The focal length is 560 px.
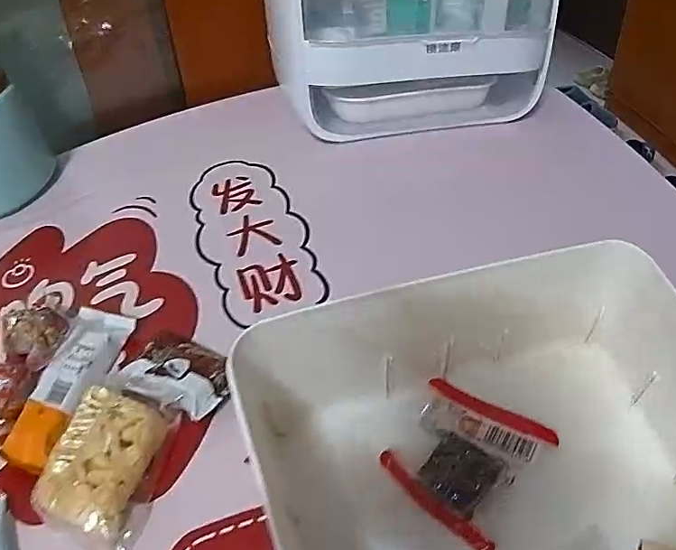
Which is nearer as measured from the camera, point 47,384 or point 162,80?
point 47,384

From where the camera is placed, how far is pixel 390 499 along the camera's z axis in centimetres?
28.2

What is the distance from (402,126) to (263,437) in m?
0.366

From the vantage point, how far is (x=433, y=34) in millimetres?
447

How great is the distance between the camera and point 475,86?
1.659 ft

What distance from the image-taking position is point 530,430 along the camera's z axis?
30.5cm

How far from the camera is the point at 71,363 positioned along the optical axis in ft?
1.115

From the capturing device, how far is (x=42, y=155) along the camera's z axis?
1.681 feet

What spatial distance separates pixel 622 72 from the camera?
6.248 feet

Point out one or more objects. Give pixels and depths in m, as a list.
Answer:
- table (446,206): 0.459 m

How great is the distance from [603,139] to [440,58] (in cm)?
21.1

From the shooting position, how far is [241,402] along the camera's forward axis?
236 mm

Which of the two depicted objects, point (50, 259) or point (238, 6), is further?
point (238, 6)

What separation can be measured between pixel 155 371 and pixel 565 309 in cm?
26.2

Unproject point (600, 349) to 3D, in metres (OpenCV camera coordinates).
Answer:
(0.176, 0.042, 0.343)

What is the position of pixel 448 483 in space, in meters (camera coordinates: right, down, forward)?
(0.058, 0.108, 0.273)

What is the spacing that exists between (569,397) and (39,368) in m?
0.351

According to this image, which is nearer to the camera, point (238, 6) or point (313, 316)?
point (313, 316)
